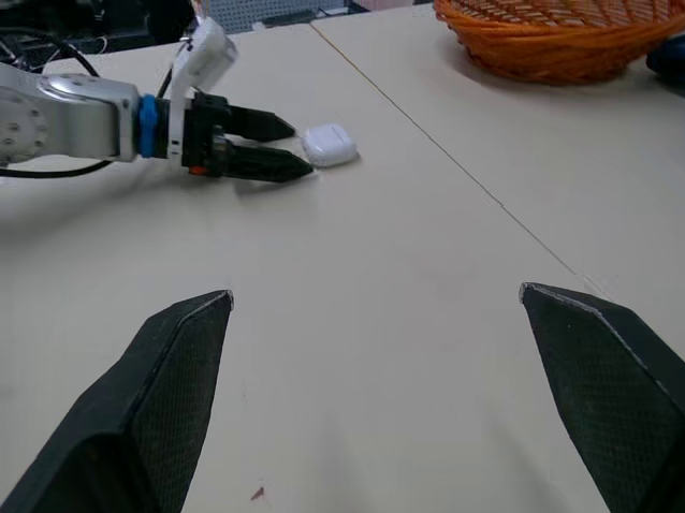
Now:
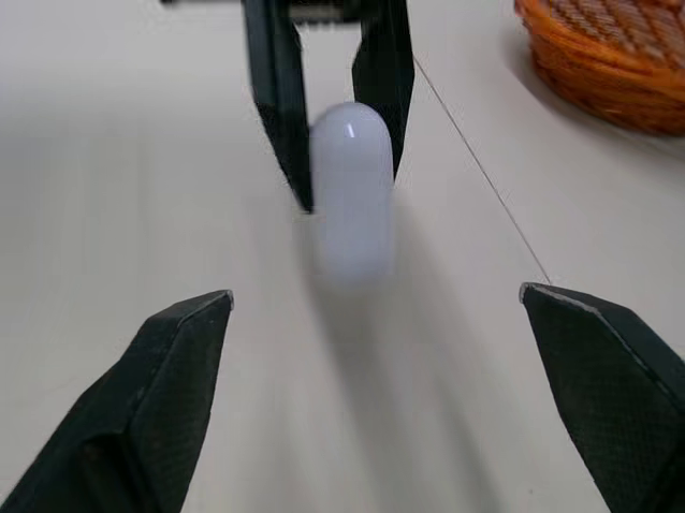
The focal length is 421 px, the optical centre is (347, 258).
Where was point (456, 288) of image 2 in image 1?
[421, 230]
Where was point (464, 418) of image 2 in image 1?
[439, 316]
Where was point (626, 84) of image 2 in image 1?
[539, 47]
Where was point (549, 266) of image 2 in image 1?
[500, 200]
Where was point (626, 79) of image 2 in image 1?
[537, 44]
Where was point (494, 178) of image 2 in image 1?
[444, 148]
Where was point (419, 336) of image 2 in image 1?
[394, 268]
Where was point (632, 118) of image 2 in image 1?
[560, 75]
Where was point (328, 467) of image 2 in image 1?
[331, 366]
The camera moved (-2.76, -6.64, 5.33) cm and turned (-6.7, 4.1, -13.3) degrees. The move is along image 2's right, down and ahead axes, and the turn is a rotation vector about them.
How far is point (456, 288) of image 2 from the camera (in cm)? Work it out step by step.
Same point in image 1: (421, 230)
Lens distortion: small
With the camera's turn undone = (421, 230) rotated by (6.7, -4.1, 13.3) degrees = (401, 195)
Disparity in y = 195 - 288 = -93 px
Pixels from centre = 195 - 258 = -63 px
Depth = (focal length * move down - pixels from centre * move ahead) / disparity = (421 * (-6.64) - (-63) * 5.33) / (-93) = (-2795.44 - (-335.79)) / (-93) = -2459.65 / (-93) = 26.4 cm
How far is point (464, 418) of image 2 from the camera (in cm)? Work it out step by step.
Same point in image 1: (439, 316)
Lens distortion: small
With the camera's turn undone = (439, 316) rotated by (6.7, -4.1, 13.3) degrees = (397, 282)
Disparity in y = 282 - 418 = -136 px
Pixels from centre = 282 - 258 = 24 px
Depth = (focal length * move down - pixels from centre * move ahead) / disparity = (421 * (-6.64) - 24 * 5.33) / (-136) = (-2795.44 - 127.92) / (-136) = -2923.36 / (-136) = 21.5 cm
